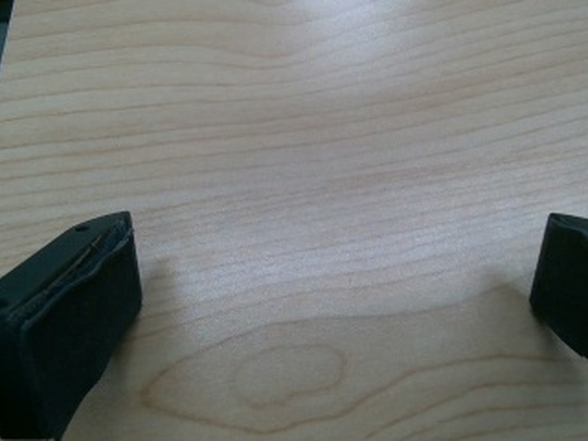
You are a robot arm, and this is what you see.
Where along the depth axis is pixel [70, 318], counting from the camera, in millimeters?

It's 63 mm away.

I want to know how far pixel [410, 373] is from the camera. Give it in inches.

Depth: 3.6 in.

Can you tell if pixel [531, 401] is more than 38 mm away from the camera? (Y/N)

Y

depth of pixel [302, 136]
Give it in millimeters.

Maybe 117 mm.

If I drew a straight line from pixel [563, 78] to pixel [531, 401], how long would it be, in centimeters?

It comes to 9.9 cm.

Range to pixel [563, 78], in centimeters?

Close to 12.6 cm.

